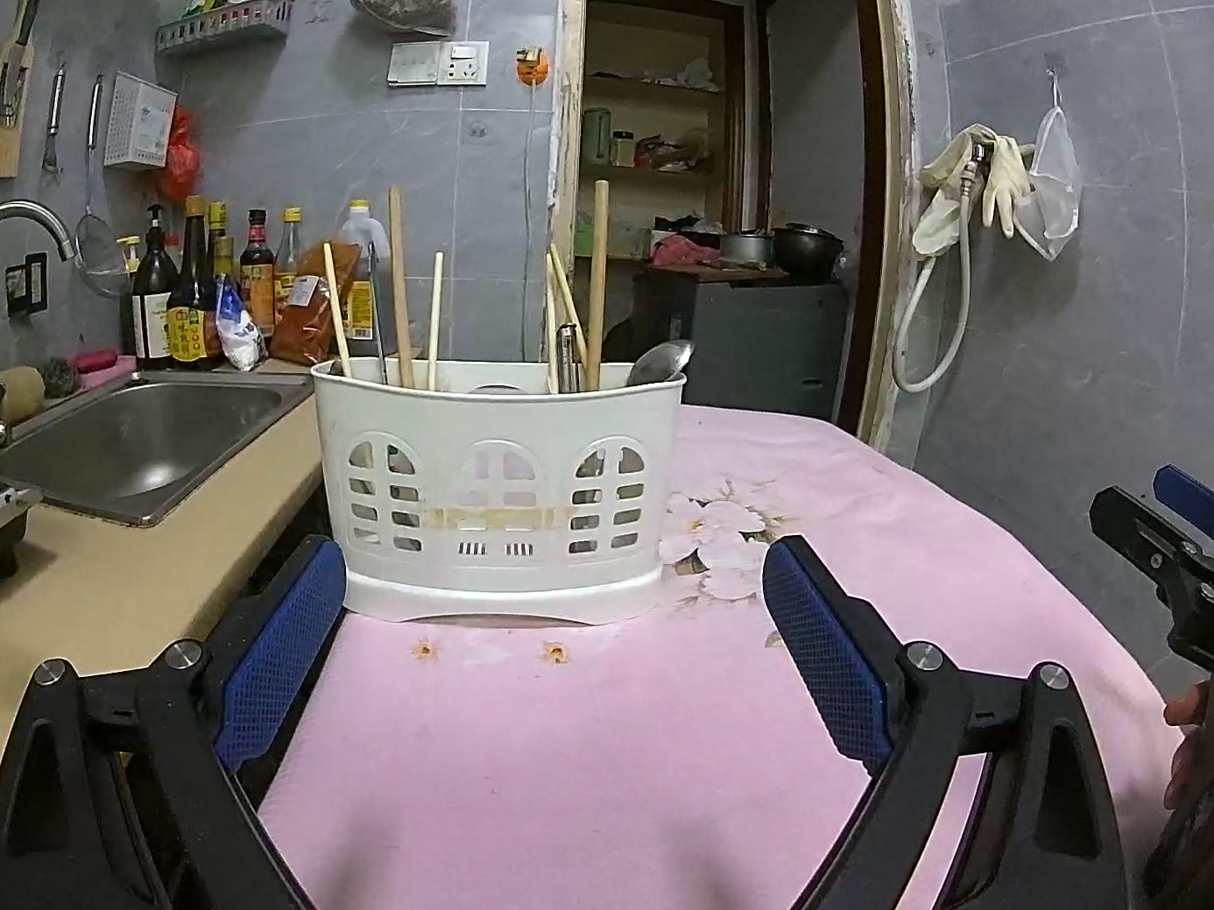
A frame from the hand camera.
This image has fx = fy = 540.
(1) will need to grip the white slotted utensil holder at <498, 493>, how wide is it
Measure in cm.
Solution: 17.2 centimeters
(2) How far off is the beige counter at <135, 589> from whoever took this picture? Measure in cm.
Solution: 22.7 centimeters
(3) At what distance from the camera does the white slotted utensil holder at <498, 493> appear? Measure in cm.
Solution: 23.9 centimeters
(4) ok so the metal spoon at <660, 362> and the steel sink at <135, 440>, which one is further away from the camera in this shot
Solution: the steel sink
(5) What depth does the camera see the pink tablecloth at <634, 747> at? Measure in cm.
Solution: 18.0 centimeters
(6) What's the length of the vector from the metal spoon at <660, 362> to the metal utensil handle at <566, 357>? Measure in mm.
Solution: 54 millimeters
